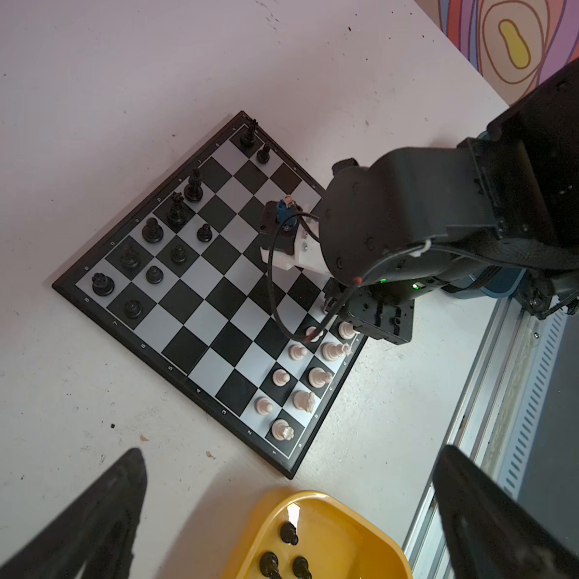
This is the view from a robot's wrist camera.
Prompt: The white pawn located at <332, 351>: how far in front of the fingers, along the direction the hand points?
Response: 22.4cm.

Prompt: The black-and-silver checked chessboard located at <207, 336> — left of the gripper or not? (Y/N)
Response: Y.

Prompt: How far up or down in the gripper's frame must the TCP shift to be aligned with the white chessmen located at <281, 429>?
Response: Down 17.1cm.

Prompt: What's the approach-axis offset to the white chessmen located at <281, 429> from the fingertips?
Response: 16.1cm.

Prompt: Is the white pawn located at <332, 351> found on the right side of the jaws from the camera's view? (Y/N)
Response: Y.

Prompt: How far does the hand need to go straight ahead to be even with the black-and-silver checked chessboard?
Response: 20.8cm.

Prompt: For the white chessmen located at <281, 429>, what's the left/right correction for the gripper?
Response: Left 0.4cm.

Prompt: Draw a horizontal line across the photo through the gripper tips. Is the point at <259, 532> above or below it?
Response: Below.

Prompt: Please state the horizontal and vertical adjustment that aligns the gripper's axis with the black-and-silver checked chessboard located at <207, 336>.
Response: Left 7.8cm, down 10.2cm.

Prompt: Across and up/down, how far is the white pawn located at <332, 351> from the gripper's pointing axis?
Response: Right 5.2cm, down 13.2cm.

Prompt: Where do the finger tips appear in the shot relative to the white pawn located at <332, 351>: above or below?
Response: Below.

